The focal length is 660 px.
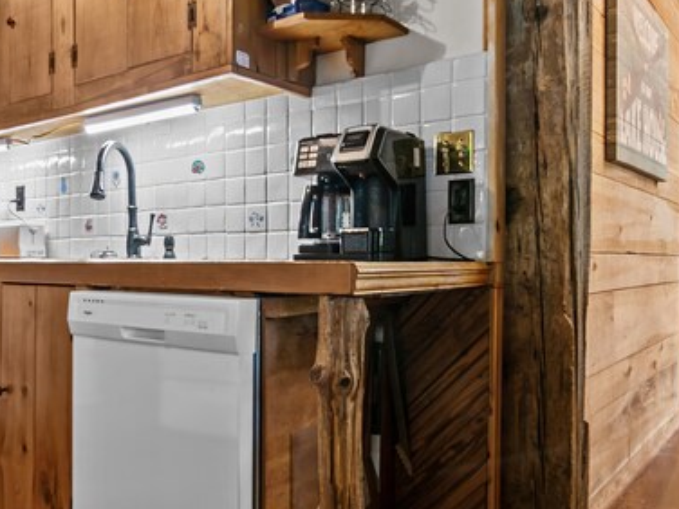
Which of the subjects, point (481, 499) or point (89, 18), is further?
point (89, 18)

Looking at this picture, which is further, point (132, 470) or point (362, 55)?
point (362, 55)

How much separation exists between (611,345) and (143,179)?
1942mm

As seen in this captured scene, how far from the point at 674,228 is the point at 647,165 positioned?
36.7 inches

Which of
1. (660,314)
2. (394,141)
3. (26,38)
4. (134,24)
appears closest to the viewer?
(394,141)

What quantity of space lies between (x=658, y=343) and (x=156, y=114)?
255 centimetres

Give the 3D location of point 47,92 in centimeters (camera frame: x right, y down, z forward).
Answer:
(-113, -63, 251)

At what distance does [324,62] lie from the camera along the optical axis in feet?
7.16

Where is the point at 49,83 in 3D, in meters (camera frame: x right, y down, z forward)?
(-1.12, -0.66, 2.51)

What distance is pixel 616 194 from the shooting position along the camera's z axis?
257cm

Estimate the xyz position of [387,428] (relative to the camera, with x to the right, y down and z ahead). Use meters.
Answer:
(0.14, 0.50, 1.89)

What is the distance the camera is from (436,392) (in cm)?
185

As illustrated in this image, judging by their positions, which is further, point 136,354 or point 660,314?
point 660,314

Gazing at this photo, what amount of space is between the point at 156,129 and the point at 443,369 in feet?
5.06

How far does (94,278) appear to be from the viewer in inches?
65.3

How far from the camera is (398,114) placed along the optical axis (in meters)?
1.98

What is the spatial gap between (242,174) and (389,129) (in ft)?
2.33

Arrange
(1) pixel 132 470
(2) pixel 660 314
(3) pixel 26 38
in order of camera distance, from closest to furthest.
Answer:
(1) pixel 132 470, (3) pixel 26 38, (2) pixel 660 314

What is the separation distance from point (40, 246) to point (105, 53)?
1173 mm

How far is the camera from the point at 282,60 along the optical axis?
6.94ft

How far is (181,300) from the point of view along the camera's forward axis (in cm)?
142

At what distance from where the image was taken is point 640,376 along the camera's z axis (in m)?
2.93

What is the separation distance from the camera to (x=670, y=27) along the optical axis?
346 cm
